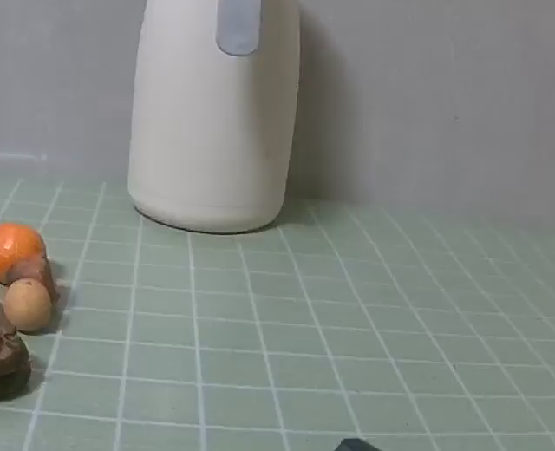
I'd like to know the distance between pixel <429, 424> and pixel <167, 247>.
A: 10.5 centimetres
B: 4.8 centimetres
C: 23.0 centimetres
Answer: C
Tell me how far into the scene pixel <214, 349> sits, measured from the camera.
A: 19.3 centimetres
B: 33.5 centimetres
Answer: B
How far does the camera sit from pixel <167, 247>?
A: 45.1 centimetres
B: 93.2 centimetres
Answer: A
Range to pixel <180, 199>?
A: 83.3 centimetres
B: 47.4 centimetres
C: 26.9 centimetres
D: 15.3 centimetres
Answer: B
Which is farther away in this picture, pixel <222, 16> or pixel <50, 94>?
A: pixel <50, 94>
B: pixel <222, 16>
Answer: A
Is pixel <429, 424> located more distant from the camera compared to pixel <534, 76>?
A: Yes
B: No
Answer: B
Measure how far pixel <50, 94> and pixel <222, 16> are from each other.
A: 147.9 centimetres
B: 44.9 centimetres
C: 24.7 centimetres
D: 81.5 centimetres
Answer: C
